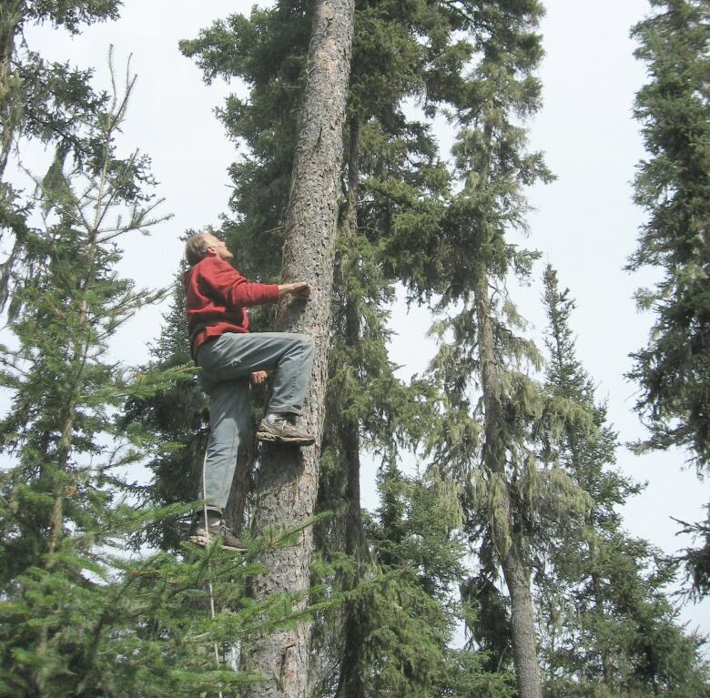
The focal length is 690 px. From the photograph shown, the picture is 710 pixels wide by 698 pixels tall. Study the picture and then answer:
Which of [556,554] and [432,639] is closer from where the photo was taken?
[432,639]

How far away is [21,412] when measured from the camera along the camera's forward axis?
14.6ft

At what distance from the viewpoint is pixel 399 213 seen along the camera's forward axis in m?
9.75

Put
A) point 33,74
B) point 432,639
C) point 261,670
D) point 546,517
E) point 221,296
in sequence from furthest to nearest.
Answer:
1. point 546,517
2. point 33,74
3. point 432,639
4. point 221,296
5. point 261,670

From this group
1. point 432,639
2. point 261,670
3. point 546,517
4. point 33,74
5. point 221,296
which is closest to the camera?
point 261,670

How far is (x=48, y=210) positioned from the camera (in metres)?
5.01

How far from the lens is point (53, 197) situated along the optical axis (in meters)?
4.82

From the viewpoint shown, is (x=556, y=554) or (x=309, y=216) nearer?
(x=309, y=216)

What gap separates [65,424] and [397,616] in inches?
208

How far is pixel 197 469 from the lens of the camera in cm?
968

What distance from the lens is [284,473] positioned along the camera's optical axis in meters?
4.43

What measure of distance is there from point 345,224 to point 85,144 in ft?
15.9

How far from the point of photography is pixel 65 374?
3.96 metres

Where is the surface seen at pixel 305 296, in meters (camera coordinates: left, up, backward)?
(0.35, 0.38, -4.92)

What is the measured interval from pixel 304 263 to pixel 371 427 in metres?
3.74

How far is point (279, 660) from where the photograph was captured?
392 cm

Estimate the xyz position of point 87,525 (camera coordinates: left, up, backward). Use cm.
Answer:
(140, -93, -362)

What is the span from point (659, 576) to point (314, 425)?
17.7 m

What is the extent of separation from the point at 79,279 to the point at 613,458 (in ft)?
72.0

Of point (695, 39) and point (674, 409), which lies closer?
point (674, 409)

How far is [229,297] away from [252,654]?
233cm

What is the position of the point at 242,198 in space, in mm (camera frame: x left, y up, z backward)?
(1907, 2548, -11688)

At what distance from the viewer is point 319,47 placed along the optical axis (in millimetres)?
6270
